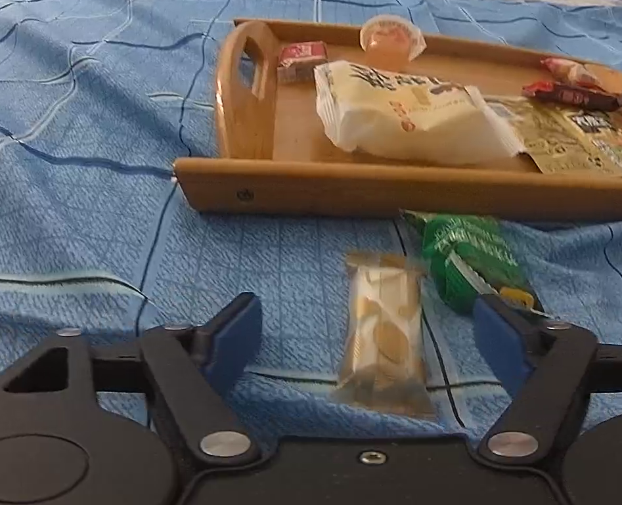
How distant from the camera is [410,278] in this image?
178 millimetres

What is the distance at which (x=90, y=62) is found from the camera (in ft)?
0.976

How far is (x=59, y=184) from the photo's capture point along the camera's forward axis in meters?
0.225

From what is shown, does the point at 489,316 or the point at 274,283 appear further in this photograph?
the point at 274,283

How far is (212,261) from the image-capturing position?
196mm

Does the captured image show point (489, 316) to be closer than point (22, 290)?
Yes

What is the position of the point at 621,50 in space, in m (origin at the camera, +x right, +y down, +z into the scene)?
(0.435, -0.275, 0.545)

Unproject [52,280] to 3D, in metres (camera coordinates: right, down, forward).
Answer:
(-0.094, 0.013, 0.160)

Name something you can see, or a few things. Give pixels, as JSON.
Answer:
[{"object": "clear-wrapped pale biscuit bar", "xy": [383, 335]}]

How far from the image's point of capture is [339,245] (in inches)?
8.25

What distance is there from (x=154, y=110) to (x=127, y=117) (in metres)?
0.020

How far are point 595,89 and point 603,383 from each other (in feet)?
1.234

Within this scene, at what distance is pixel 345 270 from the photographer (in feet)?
0.624

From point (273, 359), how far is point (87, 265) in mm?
72

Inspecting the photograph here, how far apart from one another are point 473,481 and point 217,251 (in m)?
0.159

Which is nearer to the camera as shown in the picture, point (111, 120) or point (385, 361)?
point (385, 361)

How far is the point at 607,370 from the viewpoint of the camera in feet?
0.273

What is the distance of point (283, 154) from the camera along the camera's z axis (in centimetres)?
25.4
